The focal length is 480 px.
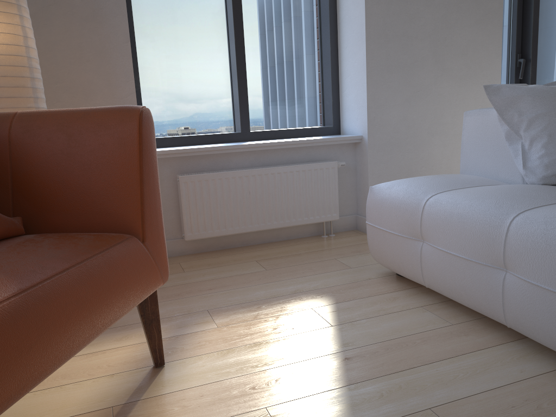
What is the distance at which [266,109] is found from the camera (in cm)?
310

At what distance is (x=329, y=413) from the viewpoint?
3.98 feet

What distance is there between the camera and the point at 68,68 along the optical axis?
7.41 ft

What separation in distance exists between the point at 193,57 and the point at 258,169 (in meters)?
0.82

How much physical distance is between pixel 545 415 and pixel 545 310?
300 millimetres

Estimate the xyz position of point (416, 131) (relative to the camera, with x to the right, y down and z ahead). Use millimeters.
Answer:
(854, -475, 2975)

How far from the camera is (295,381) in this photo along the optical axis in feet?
4.49

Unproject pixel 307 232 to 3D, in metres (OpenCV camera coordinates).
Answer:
(0.18, 0.15, 2.97)

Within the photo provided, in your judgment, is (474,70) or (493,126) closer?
(493,126)

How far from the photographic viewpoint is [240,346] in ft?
5.25

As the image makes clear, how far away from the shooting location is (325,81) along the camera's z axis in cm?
317

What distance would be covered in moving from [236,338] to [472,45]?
242 centimetres

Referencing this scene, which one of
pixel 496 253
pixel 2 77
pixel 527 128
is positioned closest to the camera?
pixel 496 253

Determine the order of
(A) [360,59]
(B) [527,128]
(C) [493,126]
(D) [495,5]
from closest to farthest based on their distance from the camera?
(B) [527,128]
(C) [493,126]
(A) [360,59]
(D) [495,5]

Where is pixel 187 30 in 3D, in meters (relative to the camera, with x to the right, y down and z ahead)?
(-0.54, -1.06, 2.86)

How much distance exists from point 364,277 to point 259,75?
1.52m

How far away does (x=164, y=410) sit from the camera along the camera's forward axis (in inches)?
49.8

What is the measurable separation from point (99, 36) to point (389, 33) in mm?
1594

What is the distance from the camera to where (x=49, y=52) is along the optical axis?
7.28 ft

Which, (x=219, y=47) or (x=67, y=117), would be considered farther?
(x=219, y=47)

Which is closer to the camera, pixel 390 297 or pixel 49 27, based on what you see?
pixel 390 297

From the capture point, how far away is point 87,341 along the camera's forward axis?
107 centimetres

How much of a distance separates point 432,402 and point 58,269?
96 centimetres
